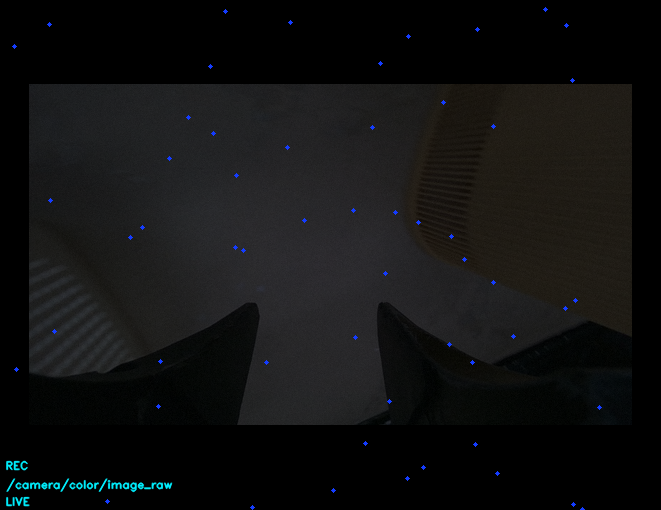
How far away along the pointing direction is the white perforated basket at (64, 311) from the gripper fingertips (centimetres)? 4.7 centimeters from the fingertips.
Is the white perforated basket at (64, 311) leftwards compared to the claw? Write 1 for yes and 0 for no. 1
